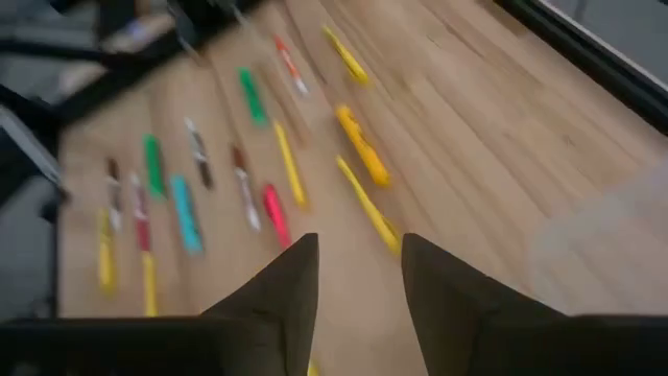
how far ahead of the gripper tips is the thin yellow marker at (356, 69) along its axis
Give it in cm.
40 cm in the pointing direction.
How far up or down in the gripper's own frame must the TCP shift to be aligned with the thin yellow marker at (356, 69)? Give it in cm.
Move the gripper 5 cm up.
